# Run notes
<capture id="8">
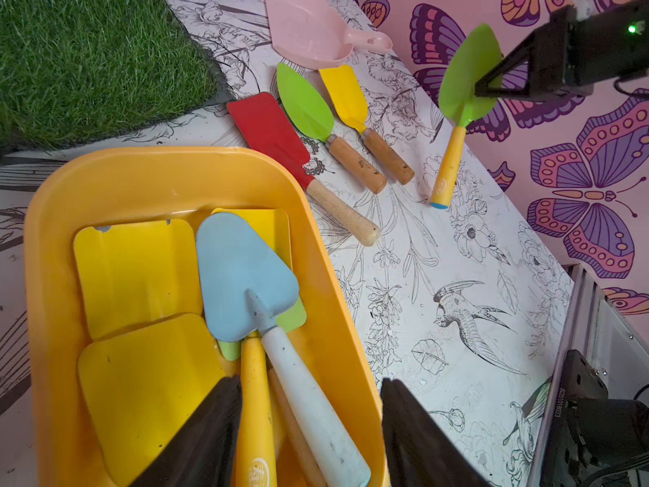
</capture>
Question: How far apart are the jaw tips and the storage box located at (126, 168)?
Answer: About 17 cm.

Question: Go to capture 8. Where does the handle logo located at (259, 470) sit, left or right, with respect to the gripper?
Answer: Left.

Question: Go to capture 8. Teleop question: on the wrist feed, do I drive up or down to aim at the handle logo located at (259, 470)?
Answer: Down.

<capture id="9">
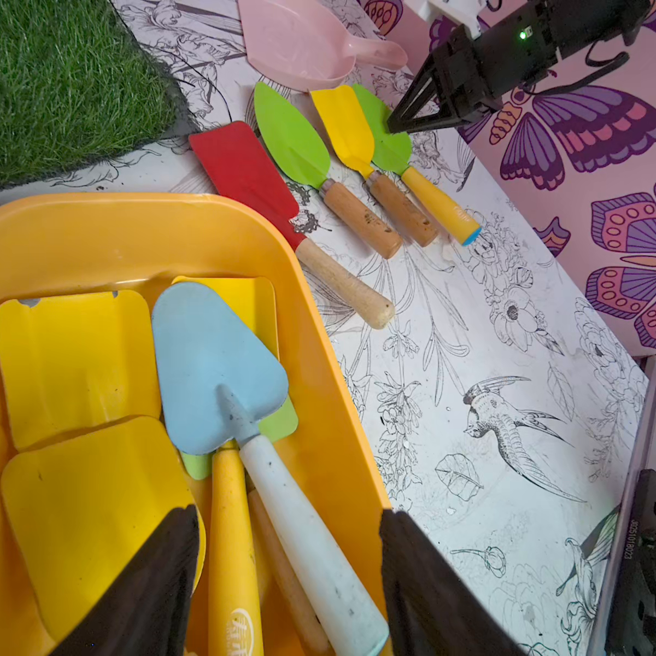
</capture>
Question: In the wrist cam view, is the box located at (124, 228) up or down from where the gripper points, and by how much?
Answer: Up: 4 cm.

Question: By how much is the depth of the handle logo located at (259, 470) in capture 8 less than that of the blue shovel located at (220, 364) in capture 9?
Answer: 5 cm.

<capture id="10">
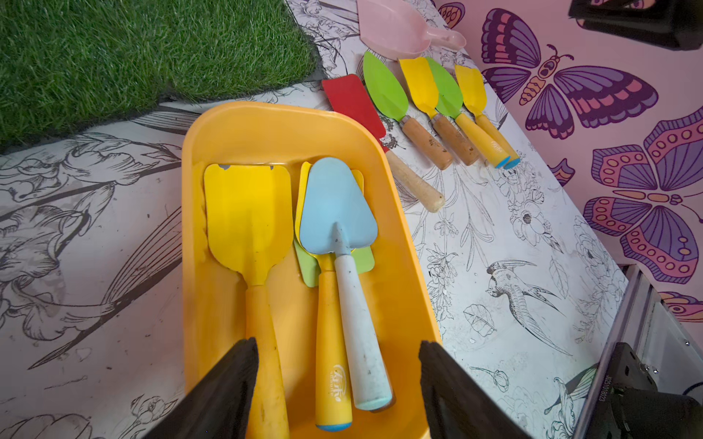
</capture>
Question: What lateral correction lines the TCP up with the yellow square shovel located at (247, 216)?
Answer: Left: 8 cm.

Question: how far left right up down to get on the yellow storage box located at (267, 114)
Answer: Left: 6 cm / up: 7 cm.

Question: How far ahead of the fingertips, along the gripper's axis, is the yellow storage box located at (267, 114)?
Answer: About 15 cm.

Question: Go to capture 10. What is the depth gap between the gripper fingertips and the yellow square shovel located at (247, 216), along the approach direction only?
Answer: About 12 cm.

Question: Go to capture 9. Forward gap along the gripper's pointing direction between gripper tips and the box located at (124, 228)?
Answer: About 13 cm.

